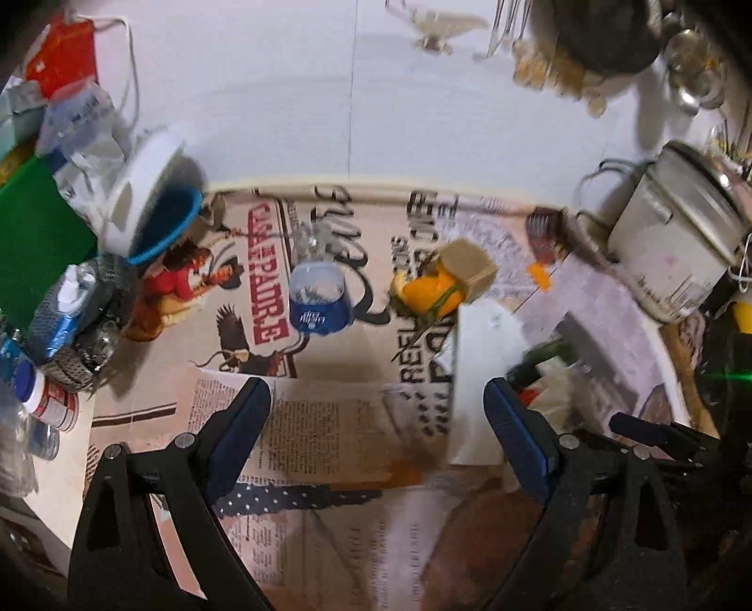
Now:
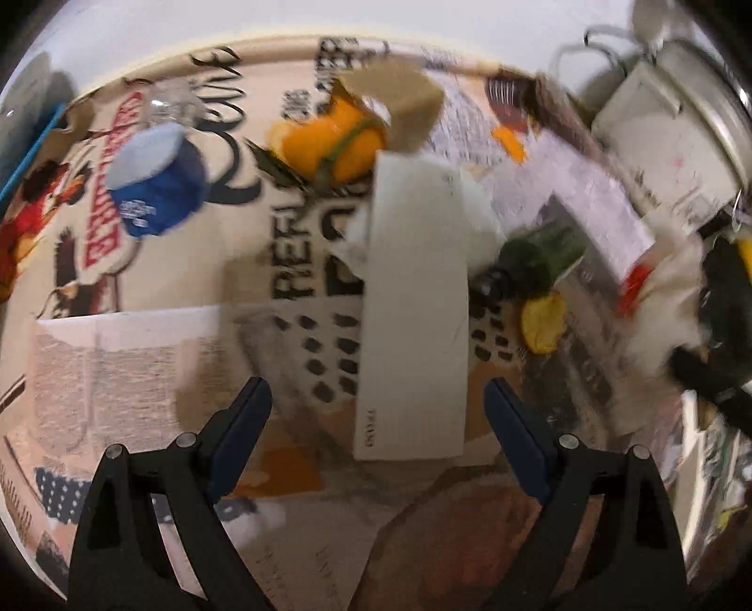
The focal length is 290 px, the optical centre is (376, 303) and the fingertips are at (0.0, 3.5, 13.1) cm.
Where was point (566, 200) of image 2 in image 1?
[577, 314]
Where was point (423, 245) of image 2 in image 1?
[483, 358]
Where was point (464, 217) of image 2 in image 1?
[505, 340]
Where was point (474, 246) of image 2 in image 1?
[511, 357]
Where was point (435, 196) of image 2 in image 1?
[490, 330]
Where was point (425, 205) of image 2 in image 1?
[485, 336]
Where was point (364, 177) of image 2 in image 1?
[451, 314]
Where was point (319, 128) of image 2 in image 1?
[428, 286]
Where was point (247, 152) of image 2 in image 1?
[375, 288]
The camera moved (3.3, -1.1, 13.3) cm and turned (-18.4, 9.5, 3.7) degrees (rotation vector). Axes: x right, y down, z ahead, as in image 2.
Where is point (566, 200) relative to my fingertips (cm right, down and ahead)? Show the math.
In image 1: (577, 314)
Lens distortion: too large to triangulate
Estimated depth ≈ 22.8 cm
Right of the camera ≈ 18.7 cm
Down from the camera ≈ -10.2 cm
Offset = (right, down, depth) - fingertips = (18.7, -10.2, 22.8) - (0.0, 3.5, 13.1) = (18.7, -13.7, 9.7) cm
Would closing now pinch that exact spot? no
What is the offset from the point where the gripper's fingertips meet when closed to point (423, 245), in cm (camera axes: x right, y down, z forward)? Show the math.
In image 1: (483, 358)
Lens distortion: too large to triangulate
Estimated depth ≈ 13.8 cm
Right of the camera = (x - centre x) × depth / focal length = (423 - 376) × 13.8 / 290 = 2.2 cm
Down from the camera = (y - centre y) × depth / focal length = (245 - 303) × 13.8 / 290 = -2.8 cm
Offset = (right, down, depth) - fingertips = (2.2, -2.8, 13.8) - (0.0, 3.5, 13.1) = (2.2, -6.3, 0.7) cm
Would closing now pinch that exact spot? no
